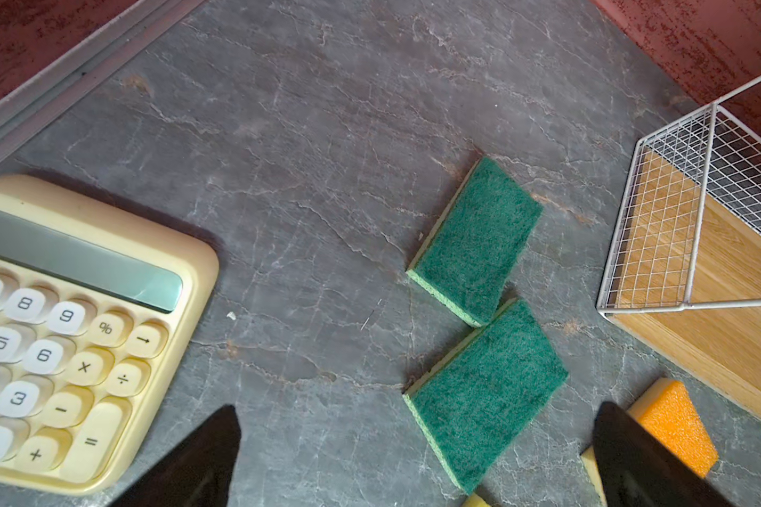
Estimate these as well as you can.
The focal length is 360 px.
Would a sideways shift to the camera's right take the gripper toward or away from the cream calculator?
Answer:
away from
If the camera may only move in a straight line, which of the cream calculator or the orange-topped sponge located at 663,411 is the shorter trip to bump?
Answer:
the cream calculator
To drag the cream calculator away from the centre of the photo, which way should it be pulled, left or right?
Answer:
left
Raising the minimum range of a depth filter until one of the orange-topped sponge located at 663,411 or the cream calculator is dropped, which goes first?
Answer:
the cream calculator
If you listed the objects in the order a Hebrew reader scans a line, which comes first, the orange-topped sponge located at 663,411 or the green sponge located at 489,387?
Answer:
the orange-topped sponge
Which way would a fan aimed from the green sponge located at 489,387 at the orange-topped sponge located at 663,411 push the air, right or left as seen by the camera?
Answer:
right
